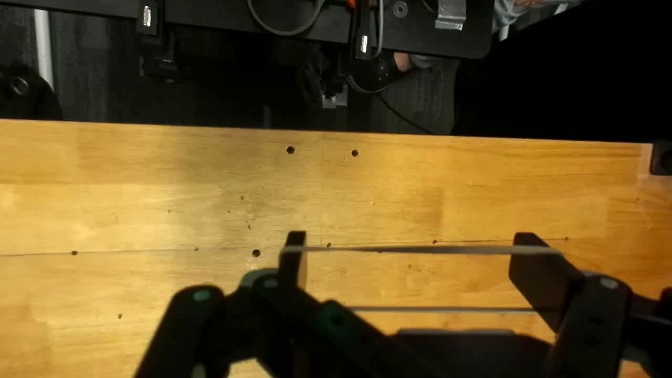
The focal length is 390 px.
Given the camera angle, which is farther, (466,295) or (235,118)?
(235,118)

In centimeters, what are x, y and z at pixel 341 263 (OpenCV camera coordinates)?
(0.5, 9.3, 50.1)

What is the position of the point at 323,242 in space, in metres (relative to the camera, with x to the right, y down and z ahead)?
(-0.018, 0.066, 0.497)

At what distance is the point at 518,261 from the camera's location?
0.509 ft

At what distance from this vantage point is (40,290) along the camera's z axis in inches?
17.08

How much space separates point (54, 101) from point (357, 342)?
57.05 inches

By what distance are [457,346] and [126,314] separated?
0.469m

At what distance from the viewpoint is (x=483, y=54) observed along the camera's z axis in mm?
526

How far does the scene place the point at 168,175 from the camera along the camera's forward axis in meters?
0.447

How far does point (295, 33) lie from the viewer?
1.496ft

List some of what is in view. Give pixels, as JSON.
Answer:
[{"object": "greyish rubber band", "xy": [420, 249]}]

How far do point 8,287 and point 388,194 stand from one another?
1.480 ft

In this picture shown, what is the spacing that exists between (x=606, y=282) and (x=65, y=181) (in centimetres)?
49.2

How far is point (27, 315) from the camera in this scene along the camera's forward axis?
17.11 inches

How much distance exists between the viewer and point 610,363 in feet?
0.252

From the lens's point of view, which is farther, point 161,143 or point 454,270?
point 454,270

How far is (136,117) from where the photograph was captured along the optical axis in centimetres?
127.1
